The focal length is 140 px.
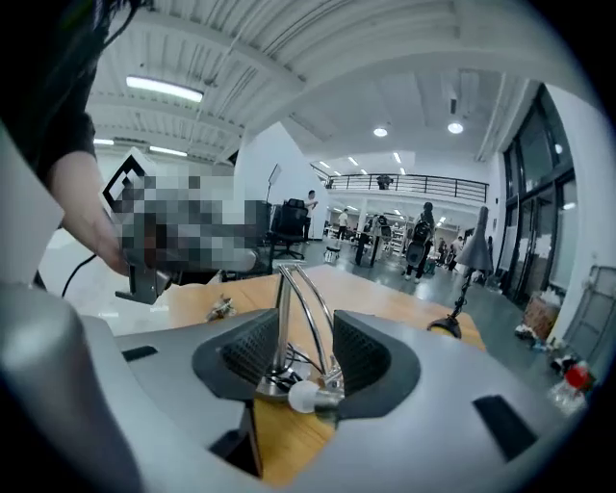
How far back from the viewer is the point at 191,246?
121 mm

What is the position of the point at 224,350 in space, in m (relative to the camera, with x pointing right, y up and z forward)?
(-0.034, -0.045, 0.047)

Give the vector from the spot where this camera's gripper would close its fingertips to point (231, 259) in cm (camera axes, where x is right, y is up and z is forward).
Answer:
(-7.3, 3.5, 3.7)

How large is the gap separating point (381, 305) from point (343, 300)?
0.602ft

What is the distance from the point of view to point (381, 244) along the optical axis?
3177 millimetres

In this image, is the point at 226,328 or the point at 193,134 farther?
the point at 193,134

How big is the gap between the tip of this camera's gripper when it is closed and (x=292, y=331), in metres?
0.356

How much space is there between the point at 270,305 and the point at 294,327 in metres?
0.138

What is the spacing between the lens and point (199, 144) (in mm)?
3108

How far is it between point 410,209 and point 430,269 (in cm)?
261.5

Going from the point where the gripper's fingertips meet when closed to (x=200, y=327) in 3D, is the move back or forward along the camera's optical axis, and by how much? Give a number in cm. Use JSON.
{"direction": "back", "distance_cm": 5.3}

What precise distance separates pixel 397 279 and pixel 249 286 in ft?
9.347

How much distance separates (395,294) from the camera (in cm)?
71.7

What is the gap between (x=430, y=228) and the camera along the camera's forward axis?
2048mm

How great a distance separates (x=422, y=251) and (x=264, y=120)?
3.535 meters

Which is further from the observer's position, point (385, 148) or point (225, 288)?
point (385, 148)

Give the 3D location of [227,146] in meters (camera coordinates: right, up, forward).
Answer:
(-2.208, 2.673, 3.338)

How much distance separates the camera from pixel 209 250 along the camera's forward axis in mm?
131

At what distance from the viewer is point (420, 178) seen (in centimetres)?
432.2

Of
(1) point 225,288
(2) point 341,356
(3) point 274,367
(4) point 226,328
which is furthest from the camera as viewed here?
(1) point 225,288

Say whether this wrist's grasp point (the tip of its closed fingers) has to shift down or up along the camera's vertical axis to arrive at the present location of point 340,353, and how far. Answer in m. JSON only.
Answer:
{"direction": "down", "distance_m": 0.020}

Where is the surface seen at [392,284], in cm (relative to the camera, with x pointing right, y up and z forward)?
(150.9, -74.6, 228.6)

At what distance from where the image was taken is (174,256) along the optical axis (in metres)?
0.118

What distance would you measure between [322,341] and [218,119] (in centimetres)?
376.3

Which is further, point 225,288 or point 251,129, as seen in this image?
point 251,129

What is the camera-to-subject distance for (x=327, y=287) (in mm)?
731

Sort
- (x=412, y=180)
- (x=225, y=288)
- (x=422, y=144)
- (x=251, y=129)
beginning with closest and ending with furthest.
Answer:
1. (x=225, y=288)
2. (x=251, y=129)
3. (x=422, y=144)
4. (x=412, y=180)
